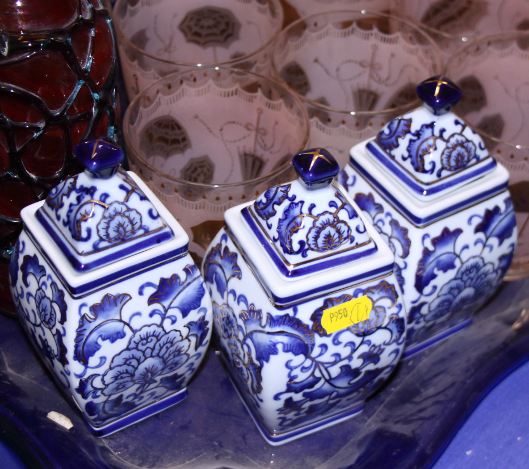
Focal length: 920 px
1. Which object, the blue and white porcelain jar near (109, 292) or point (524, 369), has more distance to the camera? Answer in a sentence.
Between the blue and white porcelain jar near (109, 292) and point (524, 369), the object deeper in the scene is point (524, 369).
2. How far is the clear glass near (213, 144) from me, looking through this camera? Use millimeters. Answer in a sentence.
In camera coordinates, the clear glass near (213, 144) has a depth of 476 mm.
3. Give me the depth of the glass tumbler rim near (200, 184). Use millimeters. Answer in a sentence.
The camera is separated from the glass tumbler rim near (200, 184) by 397 mm.
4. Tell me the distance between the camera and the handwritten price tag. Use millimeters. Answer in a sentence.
The handwritten price tag has a depth from the camera of 365 mm.
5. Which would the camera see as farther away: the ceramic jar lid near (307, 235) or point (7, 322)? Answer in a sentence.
Given the ceramic jar lid near (307, 235) and point (7, 322), the farther one from the lens is point (7, 322).
